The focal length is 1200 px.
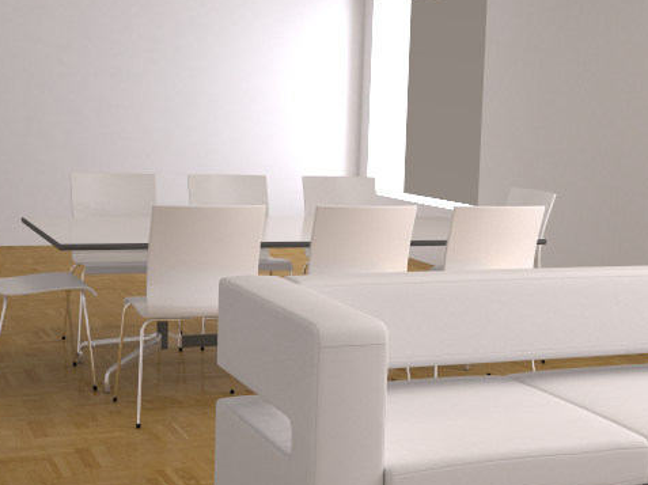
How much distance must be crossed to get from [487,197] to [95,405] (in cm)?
497

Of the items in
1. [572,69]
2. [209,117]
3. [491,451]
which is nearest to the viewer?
[491,451]

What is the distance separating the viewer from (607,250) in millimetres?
8069

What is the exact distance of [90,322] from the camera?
737cm

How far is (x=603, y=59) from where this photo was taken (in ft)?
26.5

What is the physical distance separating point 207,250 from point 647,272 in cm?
194

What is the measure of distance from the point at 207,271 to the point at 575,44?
433 centimetres

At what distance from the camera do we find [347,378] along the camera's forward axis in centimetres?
276

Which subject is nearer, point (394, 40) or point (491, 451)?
point (491, 451)

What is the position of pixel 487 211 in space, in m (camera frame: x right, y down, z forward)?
(0.74, -0.14, 5.41)

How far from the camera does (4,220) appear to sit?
11.0 meters

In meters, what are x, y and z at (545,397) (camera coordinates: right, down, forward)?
(0.65, 0.45, 3.49)

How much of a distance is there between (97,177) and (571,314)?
3.81m

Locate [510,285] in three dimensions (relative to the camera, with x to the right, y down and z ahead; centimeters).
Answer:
(57, 13, 364)

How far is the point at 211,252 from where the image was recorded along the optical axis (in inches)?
198

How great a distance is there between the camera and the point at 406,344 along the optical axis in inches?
138

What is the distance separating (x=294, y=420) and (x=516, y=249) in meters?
2.90

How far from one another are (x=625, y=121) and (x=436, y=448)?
17.6ft

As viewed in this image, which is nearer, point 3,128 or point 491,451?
point 491,451

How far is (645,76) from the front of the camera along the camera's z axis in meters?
7.65

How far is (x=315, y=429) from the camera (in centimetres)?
276

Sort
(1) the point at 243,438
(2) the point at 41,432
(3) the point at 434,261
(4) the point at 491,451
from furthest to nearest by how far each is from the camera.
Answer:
(3) the point at 434,261, (2) the point at 41,432, (1) the point at 243,438, (4) the point at 491,451
